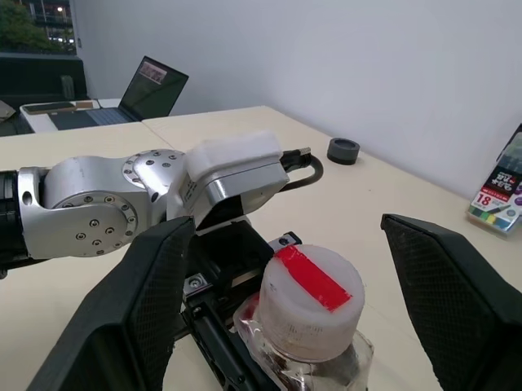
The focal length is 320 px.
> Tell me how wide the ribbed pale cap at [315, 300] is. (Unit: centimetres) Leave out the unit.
3.9
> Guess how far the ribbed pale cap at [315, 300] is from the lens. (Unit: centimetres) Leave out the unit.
11.4
